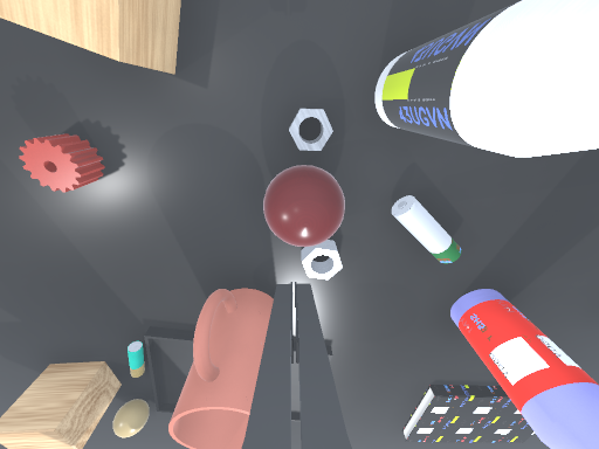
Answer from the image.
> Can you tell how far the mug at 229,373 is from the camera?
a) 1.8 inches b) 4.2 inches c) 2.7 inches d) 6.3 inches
d
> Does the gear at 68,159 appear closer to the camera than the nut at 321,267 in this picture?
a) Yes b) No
a
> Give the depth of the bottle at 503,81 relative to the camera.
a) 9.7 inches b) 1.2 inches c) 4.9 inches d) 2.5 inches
d
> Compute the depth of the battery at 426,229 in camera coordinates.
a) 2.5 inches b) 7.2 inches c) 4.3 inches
b
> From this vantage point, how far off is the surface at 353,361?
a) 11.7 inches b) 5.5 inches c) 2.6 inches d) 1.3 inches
a
